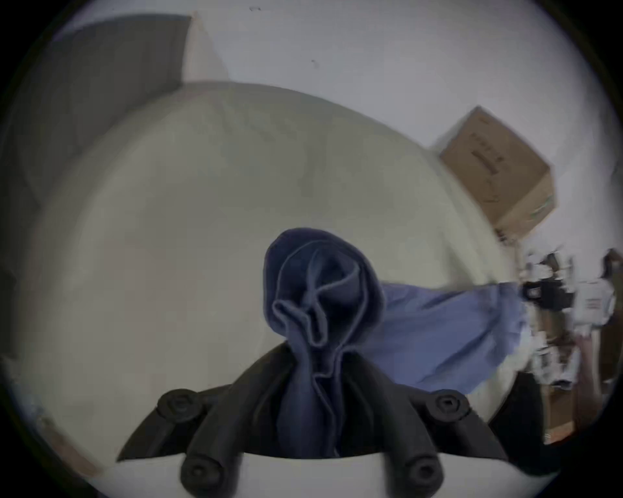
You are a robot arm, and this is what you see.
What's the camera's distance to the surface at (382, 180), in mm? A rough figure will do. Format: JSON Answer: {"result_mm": 368}
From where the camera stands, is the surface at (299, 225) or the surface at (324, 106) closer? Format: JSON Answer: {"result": "surface at (299, 225)"}
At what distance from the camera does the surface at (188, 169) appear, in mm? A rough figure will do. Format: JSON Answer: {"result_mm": 218}
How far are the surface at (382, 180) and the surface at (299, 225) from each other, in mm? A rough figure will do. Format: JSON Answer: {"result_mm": 253}
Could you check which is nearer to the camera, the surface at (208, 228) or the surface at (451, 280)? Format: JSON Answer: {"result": "surface at (208, 228)"}
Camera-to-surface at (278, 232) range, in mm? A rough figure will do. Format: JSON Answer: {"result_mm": 210}
